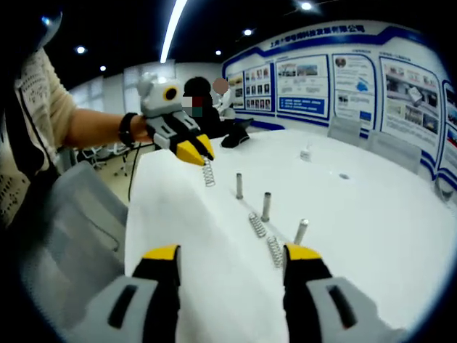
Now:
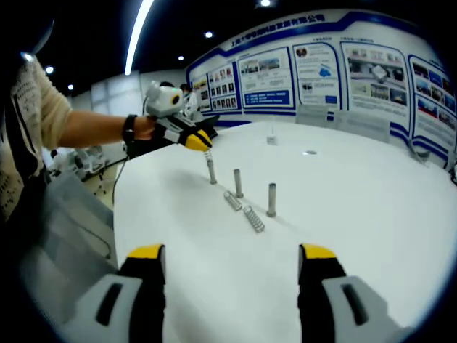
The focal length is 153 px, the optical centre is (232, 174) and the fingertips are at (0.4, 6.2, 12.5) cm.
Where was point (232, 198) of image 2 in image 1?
[257, 220]
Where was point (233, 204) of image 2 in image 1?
[256, 228]
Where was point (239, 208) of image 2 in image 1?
[262, 235]
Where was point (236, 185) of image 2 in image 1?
[264, 208]
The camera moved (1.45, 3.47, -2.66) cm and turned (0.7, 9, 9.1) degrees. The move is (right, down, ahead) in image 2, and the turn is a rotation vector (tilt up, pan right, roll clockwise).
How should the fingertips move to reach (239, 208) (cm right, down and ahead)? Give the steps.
Match in image 1: (262, 235)
Lens distortion: too large to triangulate
Estimated depth: about 26.3 cm
Right of the camera: about 1.1 cm
Down from the camera: about 6.0 cm
From the fingertips = (right, down, depth) - fingertips = (1.1, 6.0, 26.3) - (0.4, 6.2, 12.5) = (0.7, -0.2, 13.8) cm
Between the fingers? no
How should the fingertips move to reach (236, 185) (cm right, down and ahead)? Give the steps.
Match in image 1: (264, 208)
Lens distortion: small
With the camera's turn undone = (264, 208) rotated by (-0.7, -9, -9.1) degrees = (245, 206)
Shift in y = 206 - 185 = 21 px
Pixels from centre = 206 - 174 = 32 px
Depth = (focal length * move down - pixels from centre * move ahead) / shift = (153 * 3.47 - 32 * (-2.66)) / 21 = (530.91 - (-85.12)) / 21 = 616.03 / 21 = 29.3 cm
Right of the camera = (x - centre x) * depth / focal length = (236 - 232) * 29.3 / 153 = 0.8 cm
Down from the camera = (y - centre y) * depth / focal length = (185 - 174) * 29.3 / 153 = 2.1 cm
From the fingertips = (right, down, depth) - fingertips = (0.8, 2.1, 29.3) - (0.4, 6.2, 12.5) = (0.4, -4.1, 16.8) cm
Between the fingers? no
